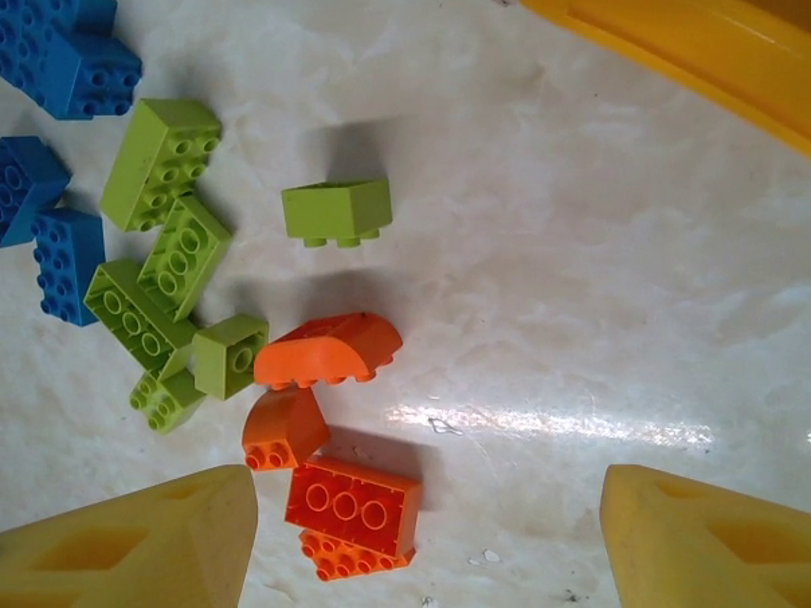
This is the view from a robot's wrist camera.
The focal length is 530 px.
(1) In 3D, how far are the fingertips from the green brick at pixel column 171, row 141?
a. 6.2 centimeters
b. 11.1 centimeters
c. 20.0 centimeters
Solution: c
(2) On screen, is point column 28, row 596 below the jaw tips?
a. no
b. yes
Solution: b
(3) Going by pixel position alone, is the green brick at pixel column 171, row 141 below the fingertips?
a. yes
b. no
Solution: b
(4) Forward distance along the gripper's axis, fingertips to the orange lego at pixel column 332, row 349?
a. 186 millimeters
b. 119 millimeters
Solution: b
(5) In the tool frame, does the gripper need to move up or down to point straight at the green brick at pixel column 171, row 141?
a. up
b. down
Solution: a
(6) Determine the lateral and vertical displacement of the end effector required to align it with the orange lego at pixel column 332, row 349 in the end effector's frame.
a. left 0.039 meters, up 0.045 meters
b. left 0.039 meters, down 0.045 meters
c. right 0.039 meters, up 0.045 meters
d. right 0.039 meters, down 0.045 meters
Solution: b
